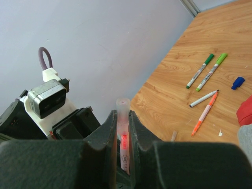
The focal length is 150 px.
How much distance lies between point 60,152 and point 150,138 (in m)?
0.057

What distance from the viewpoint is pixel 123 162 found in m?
0.187

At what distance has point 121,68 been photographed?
79.1cm

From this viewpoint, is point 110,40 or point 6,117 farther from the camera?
point 110,40

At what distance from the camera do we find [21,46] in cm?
64.8

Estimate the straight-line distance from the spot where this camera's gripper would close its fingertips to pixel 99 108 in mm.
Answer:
681

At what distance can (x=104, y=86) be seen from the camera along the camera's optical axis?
2.602 feet

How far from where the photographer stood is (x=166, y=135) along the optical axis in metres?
0.460

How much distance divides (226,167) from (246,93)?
408 mm

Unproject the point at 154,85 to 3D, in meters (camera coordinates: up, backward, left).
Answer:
(0.034, -0.693, -0.132)

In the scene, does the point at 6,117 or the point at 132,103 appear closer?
the point at 6,117

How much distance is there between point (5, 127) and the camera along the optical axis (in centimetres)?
22.5

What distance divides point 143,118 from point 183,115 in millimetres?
190

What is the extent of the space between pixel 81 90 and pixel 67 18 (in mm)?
328

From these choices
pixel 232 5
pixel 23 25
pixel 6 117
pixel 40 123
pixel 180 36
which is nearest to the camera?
pixel 40 123

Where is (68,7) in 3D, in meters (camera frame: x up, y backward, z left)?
(0.377, -0.659, 0.244)

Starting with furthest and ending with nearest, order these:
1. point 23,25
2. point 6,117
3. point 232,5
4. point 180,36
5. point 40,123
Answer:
point 180,36 → point 23,25 → point 232,5 → point 6,117 → point 40,123

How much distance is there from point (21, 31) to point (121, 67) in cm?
46.3

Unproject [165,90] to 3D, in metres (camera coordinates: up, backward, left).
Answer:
(0.013, -0.605, -0.159)

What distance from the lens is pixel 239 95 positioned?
1.168 feet

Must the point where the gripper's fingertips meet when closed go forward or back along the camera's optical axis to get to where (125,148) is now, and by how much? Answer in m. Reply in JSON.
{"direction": "forward", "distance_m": 0.021}

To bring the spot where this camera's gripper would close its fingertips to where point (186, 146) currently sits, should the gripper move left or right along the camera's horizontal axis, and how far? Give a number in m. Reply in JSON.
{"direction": "right", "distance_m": 0.020}

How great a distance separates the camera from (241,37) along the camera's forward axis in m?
0.456

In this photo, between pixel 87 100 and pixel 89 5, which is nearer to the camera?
pixel 89 5

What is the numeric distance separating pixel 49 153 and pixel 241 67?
1.612ft

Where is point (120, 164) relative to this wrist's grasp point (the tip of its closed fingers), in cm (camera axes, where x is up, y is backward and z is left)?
(-7.5, -5.5, 0.0)

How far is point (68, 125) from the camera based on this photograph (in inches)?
8.10
